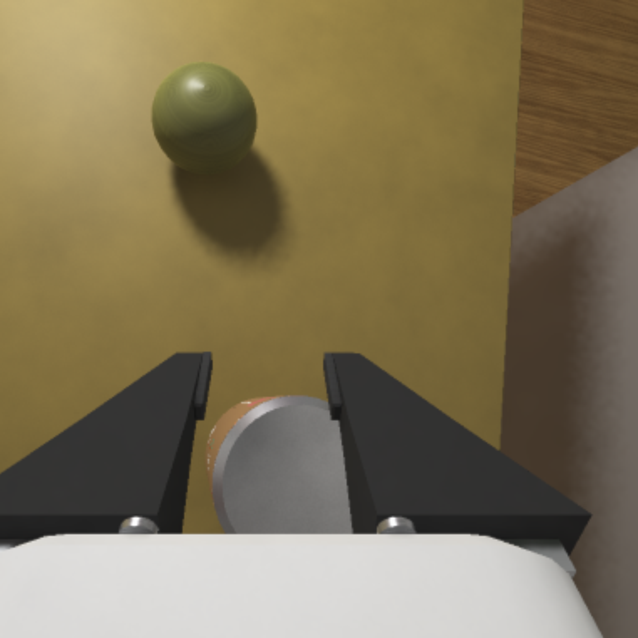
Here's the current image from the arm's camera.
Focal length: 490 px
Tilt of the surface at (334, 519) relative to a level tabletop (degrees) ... 0
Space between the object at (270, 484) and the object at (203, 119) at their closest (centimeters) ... 14.5
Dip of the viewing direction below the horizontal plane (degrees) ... 72
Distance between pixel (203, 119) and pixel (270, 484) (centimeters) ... 20.3
